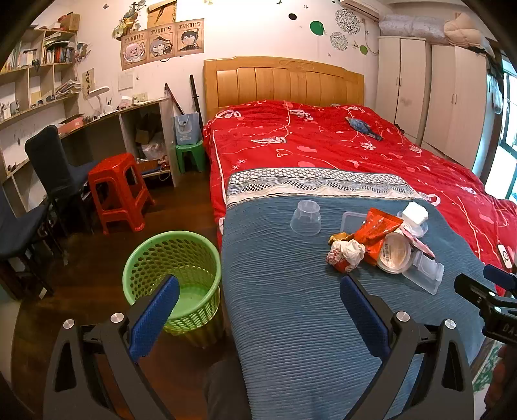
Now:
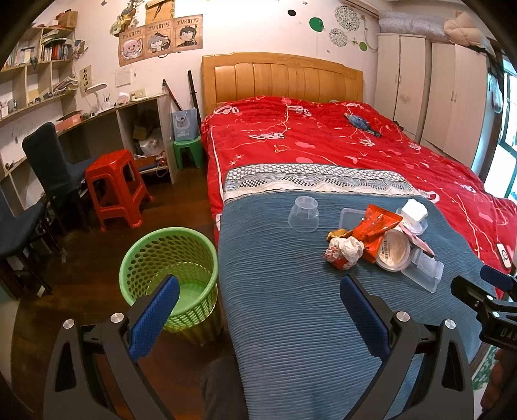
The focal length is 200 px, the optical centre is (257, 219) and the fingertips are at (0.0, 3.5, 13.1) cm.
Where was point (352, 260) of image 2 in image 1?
[354, 263]
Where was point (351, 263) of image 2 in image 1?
[353, 266]
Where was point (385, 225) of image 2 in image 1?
[386, 228]
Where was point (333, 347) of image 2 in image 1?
[335, 348]
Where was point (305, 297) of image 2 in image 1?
[308, 299]
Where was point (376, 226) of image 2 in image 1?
[378, 229]
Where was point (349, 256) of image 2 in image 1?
[350, 259]
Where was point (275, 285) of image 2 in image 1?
[279, 288]
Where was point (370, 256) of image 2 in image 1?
[371, 258]
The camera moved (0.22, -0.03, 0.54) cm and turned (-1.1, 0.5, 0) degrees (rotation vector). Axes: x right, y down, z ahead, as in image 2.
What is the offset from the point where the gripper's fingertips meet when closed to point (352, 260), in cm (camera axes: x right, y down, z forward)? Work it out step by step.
Match in image 1: (354, 263)
Lens distortion: too large to triangulate
Estimated depth ≈ 26.2 cm
Right of the camera ≈ 13.8 cm
Down from the camera ≈ 6.0 cm
From the fingertips = (right, down, depth) - fingertips = (13.8, 6.0, 26.2) - (0.0, 3.5, 13.1) = (13.8, 2.5, 13.1) cm
Between the fingers? no
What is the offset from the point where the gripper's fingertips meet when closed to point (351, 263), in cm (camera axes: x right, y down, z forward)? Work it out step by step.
Match in image 1: (353, 266)
Lens distortion: too large to triangulate
Estimated depth ≈ 26.6 cm
Right of the camera ≈ 13.8 cm
Down from the camera ≈ 6.5 cm
From the fingertips = (right, down, depth) - fingertips = (13.8, 6.5, 26.6) - (0.0, 3.5, 13.1) = (13.8, 3.0, 13.5) cm
Between the fingers? no
